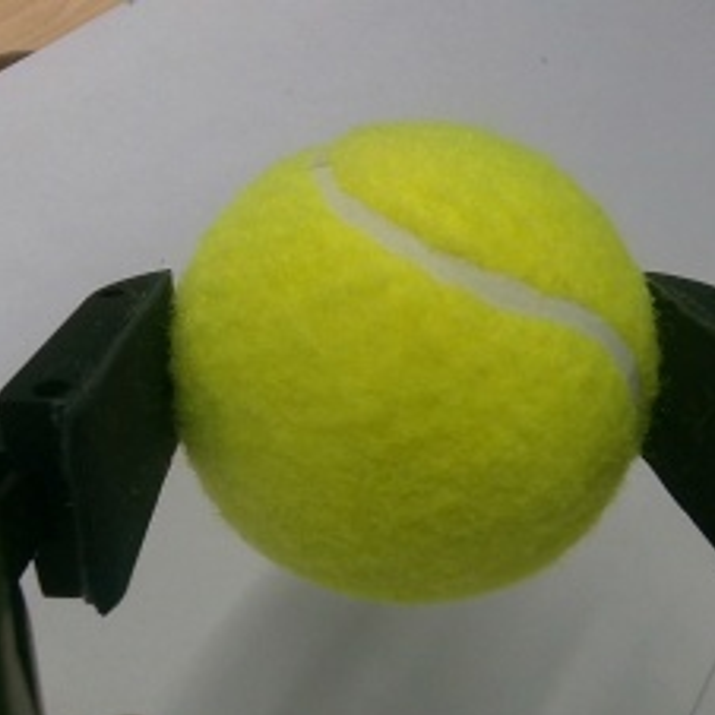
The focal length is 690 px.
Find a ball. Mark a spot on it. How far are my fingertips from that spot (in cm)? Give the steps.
Where the fingertips would meet: at (390, 350), depth ≈ 10.8 cm
Ball: at (416, 362), depth ≈ 6.3 cm
Ahead = object depth - fingertip depth = 6.3 - 10.8 = -4.5 cm
Right of the fingertips ≈ 0.0 cm
Down from the fingertips ≈ 0.3 cm
Total distance = sqrt(ahead^2 + right^2 + down^2) = sqrt((-4.5)^2 + 0.0^2 + 0.3^2) = 4.5 cm
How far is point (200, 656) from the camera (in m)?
0.155
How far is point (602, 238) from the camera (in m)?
0.073
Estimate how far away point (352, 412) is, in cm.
6.5
